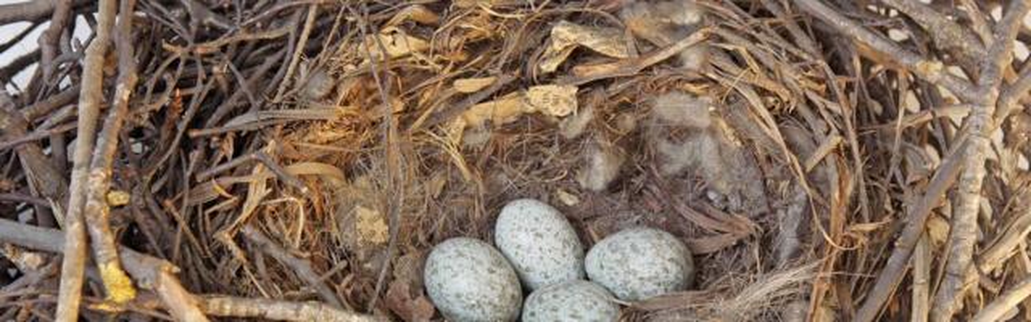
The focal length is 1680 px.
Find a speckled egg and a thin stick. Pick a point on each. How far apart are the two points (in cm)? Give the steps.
Speckled egg: pixel (640, 264), depth: about 66.9 cm
Thin stick: pixel (292, 264), depth: about 62.9 cm
Gap across the image: about 13.3 cm
Depth gap = 66.9 - 62.9 = 4.0 cm
Total distance = sqrt(gap across the image^2 + depth gap^2) = sqrt(13.3^2 + 4.0^2) = 13.9 cm
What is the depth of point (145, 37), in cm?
65.2
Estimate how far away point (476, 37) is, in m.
0.685
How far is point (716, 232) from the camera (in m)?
0.693
